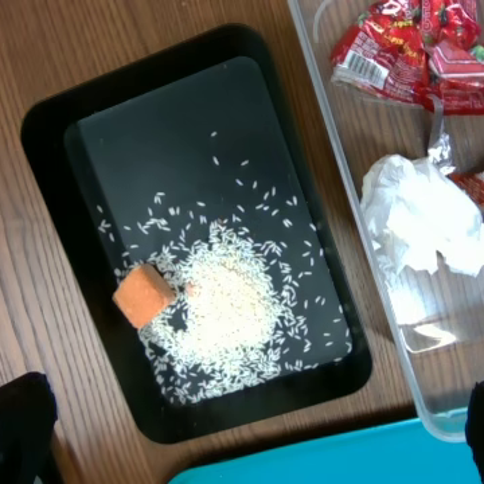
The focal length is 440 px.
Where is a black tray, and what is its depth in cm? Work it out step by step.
Position in the image: (86, 121)
Edges: (133, 64), (256, 420)
Size in the image = √((256 − 133)² + (420 − 64)²) = 377 px
Real size ≈ 27.6 cm
Distance = focal length × real size / size in the image = 440 × 27.6 / 377 = 32.2 cm
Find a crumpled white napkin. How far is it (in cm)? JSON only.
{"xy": [430, 230], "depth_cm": 27.9}
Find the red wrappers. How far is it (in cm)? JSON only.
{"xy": [421, 49], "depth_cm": 29.2}
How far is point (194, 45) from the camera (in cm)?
29.5
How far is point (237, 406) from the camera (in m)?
0.354
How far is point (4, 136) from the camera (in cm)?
34.8
